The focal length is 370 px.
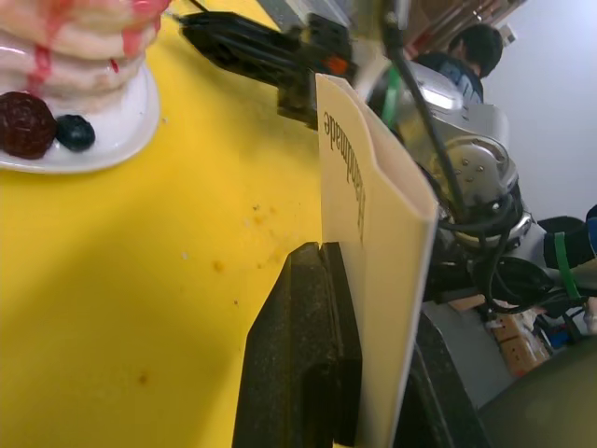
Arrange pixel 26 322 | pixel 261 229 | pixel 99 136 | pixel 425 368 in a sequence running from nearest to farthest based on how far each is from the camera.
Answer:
1. pixel 425 368
2. pixel 26 322
3. pixel 99 136
4. pixel 261 229

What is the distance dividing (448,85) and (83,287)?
246 mm

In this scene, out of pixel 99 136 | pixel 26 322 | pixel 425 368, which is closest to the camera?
pixel 425 368

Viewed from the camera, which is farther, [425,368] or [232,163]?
[232,163]

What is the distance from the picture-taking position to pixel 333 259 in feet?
0.24

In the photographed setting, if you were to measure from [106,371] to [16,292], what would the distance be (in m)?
0.04

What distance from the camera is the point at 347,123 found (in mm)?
75

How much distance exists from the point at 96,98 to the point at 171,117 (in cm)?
6.4

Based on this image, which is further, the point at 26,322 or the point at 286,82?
the point at 286,82

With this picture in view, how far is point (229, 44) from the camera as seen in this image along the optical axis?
223 millimetres

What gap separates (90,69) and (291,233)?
0.14m

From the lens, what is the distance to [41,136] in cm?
12.1

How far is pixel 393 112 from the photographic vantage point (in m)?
0.25

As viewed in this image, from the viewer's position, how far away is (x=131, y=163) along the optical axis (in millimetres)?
172

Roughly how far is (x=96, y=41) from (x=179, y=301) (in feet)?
0.33

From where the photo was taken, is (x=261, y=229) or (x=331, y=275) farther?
(x=261, y=229)

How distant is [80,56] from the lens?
4.86 inches

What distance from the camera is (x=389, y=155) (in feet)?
0.20

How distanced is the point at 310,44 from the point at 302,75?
1.8cm

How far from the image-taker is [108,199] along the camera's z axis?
156 millimetres

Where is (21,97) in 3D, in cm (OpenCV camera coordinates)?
(-9.0, -4.1, 11.8)

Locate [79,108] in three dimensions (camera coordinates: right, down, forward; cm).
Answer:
(-8.5, -4.4, 14.0)

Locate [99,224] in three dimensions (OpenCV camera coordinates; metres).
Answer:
(-0.080, 0.000, 0.147)
